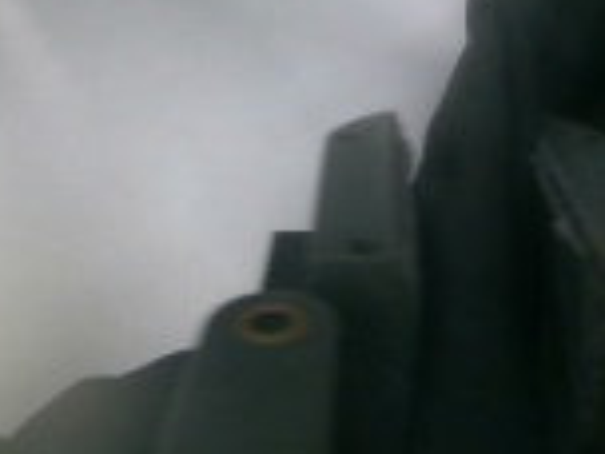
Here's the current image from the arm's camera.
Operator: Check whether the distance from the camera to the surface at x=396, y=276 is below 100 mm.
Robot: yes
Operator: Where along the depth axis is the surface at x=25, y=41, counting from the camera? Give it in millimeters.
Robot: 143
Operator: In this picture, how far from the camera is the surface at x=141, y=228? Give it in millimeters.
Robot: 127
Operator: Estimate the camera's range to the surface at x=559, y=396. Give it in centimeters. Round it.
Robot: 8
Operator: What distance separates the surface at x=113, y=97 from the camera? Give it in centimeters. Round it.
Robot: 14
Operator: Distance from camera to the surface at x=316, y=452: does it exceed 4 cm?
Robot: yes
